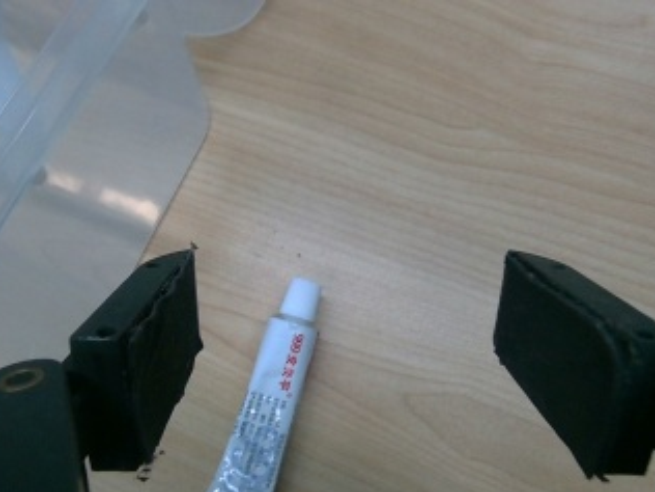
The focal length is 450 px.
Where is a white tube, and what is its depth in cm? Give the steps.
Pixel: (245, 476)
Endpoints: (250, 386), (297, 403)
Span in the image = √((297 − 250)² + (403 − 386)²) = 50 px
True span ≈ 1.9 cm
Depth = focal length × true span ÷ span in the image = 450 × 1.9 ÷ 50 = 17.1 cm
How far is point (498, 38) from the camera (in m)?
0.230
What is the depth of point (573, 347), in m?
0.074
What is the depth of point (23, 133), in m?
0.113
